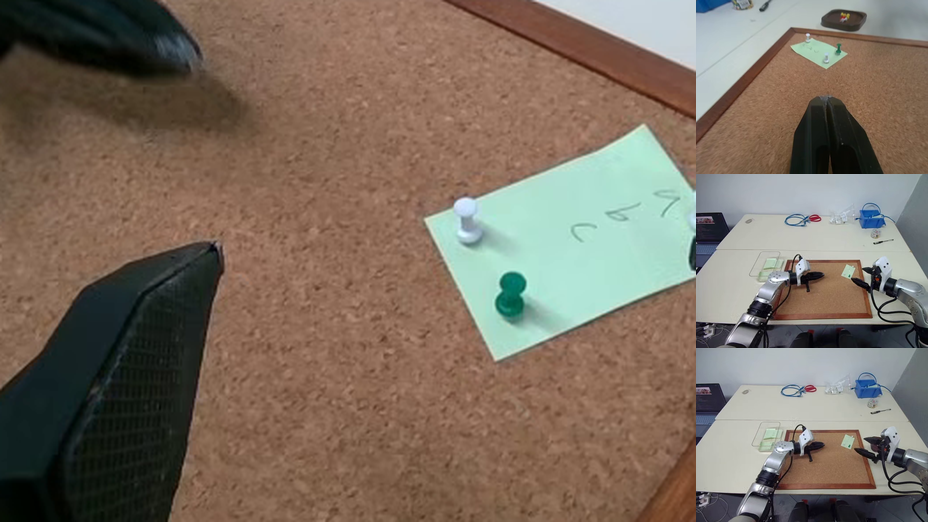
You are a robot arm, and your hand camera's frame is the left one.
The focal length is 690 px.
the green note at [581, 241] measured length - 7.7 cm.
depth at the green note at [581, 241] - 20.1 cm.
